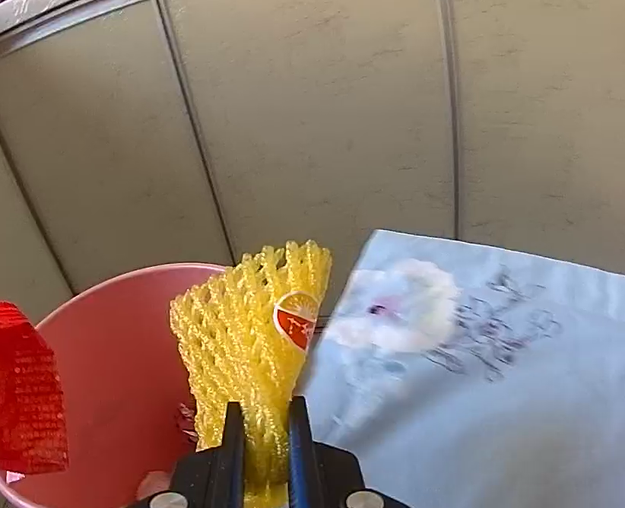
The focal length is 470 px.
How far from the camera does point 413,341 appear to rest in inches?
10.37

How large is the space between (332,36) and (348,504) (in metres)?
0.644

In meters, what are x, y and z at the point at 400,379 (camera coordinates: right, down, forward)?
(0.048, 0.066, 0.242)

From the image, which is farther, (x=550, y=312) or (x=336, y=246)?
(x=336, y=246)

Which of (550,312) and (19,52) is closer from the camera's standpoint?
(550,312)

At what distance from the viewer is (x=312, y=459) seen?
91 millimetres

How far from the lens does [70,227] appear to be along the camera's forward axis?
83.1 centimetres

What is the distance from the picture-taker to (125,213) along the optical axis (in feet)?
2.649

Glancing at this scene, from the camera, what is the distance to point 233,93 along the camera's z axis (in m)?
0.672

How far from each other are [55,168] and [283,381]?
2.647 ft

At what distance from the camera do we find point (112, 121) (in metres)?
0.703

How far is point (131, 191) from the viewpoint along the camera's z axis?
2.557ft

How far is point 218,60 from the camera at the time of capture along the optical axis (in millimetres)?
643

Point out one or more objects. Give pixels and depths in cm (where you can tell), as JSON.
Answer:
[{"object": "yellow foam fruit net", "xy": [253, 340]}, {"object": "wrapper", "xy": [10, 400], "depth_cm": 16.3}, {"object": "blue flowered tablecloth", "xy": [566, 385], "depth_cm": 22.6}]

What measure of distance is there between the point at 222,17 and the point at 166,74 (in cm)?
12.7

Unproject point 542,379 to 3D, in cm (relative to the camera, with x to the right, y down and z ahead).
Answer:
(13.0, 6.6, 23.3)

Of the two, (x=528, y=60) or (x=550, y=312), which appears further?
(x=528, y=60)

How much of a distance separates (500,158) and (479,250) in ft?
1.469
